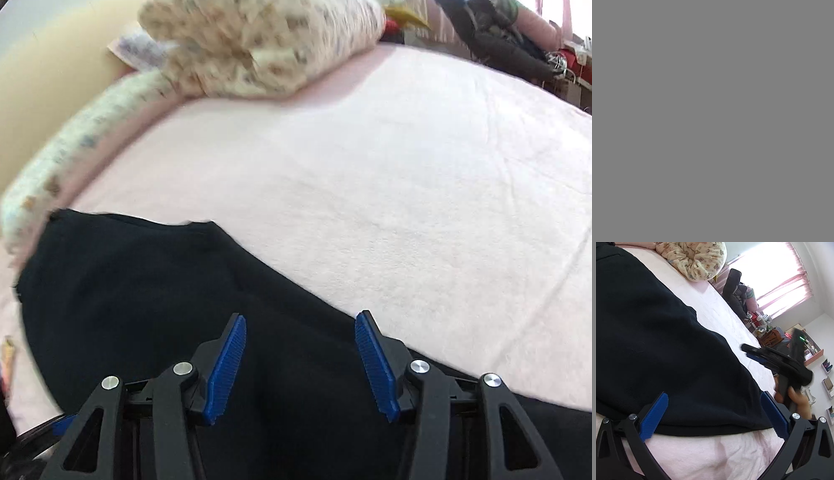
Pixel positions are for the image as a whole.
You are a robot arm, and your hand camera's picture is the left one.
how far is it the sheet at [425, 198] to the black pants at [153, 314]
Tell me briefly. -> approx 0.283 meters
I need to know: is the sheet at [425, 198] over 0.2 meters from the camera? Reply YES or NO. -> YES.
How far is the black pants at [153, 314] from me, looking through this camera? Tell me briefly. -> Approximately 0.182 meters.
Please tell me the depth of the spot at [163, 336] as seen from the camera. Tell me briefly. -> Approximately 0.171 meters.
